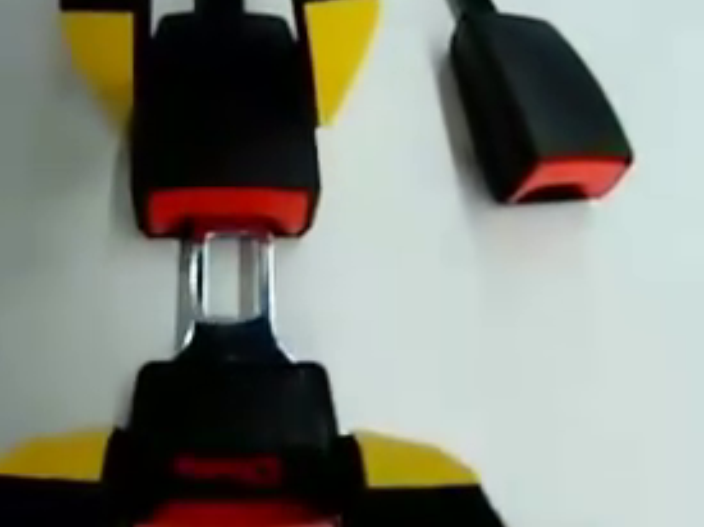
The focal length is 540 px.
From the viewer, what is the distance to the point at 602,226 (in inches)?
7.52

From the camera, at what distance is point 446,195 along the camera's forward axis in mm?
178

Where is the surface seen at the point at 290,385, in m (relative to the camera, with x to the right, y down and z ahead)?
(-0.014, 0.030, 0.130)

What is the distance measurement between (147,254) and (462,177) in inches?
4.18

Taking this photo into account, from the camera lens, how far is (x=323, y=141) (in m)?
0.175

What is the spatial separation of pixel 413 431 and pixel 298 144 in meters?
0.086

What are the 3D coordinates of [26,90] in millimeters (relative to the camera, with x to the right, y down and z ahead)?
(-110, -59, 156)

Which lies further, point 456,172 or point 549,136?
point 456,172

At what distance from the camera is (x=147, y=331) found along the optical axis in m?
0.141

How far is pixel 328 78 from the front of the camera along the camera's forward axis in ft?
0.487

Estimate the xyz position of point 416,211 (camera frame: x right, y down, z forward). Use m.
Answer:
(0.021, -0.016, 0.174)

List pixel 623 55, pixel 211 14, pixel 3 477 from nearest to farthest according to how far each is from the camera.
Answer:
pixel 3 477, pixel 211 14, pixel 623 55

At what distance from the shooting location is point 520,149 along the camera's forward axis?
0.162 metres

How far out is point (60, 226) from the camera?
0.472 ft

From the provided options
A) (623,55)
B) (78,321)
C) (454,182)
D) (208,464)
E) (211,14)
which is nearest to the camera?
(208,464)

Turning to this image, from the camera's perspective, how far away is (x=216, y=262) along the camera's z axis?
5.95 inches

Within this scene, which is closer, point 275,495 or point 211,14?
point 275,495

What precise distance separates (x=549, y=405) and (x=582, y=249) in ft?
0.188

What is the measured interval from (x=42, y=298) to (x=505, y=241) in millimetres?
146

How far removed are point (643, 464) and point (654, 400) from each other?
0.023m

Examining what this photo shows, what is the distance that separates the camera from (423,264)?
16.8 centimetres

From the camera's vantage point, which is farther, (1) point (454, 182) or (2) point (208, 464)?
(1) point (454, 182)

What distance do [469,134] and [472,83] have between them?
1.9 cm
